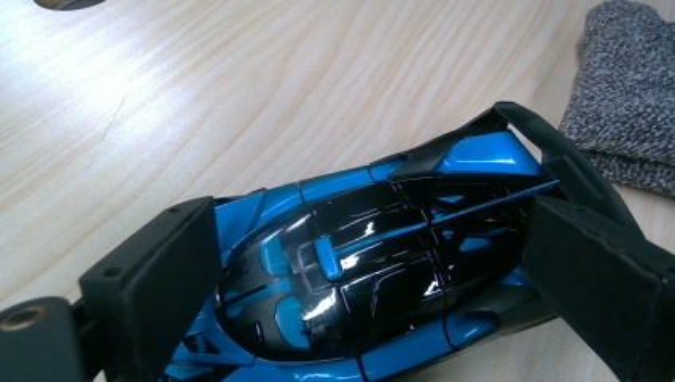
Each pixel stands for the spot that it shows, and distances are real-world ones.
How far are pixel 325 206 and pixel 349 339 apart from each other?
3.7 centimetres

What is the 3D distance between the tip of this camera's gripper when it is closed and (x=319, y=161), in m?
0.042

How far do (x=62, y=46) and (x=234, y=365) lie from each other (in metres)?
0.190

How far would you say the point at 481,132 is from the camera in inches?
4.66

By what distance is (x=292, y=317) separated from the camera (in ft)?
0.291

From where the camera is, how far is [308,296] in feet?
0.291

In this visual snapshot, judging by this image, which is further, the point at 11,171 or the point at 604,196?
the point at 11,171

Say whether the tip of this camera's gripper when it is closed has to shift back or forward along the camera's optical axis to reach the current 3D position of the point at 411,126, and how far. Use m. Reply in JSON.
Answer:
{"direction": "forward", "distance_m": 0.045}

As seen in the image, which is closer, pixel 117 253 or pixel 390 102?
pixel 117 253

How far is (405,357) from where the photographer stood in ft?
0.283

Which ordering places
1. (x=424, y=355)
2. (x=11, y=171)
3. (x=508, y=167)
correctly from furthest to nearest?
1. (x=11, y=171)
2. (x=508, y=167)
3. (x=424, y=355)

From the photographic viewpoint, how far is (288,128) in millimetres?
155

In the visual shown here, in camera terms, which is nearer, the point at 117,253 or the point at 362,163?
the point at 117,253

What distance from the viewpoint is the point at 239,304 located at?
0.091m

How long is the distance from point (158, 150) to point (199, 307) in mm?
95

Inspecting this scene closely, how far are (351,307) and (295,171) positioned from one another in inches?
2.84

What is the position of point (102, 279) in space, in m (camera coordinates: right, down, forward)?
(-0.037, 0.014, 0.054)

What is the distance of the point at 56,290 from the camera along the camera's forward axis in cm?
11.4

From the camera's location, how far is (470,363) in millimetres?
108

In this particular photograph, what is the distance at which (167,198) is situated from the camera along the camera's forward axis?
134mm

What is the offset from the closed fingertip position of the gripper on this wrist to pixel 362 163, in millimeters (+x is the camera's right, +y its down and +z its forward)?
(1, -20, 34)

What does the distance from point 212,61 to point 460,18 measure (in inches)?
5.76

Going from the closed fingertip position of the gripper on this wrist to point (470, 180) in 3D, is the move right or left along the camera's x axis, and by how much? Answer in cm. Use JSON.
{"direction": "right", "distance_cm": 3.2}

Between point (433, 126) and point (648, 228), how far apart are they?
94mm

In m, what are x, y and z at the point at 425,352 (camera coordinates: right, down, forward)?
(0.022, 0.041, 0.087)

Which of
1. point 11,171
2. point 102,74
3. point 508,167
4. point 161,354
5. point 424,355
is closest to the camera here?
point 161,354

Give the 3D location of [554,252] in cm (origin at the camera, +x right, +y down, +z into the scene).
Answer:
(4.8, 1.3, 7.6)
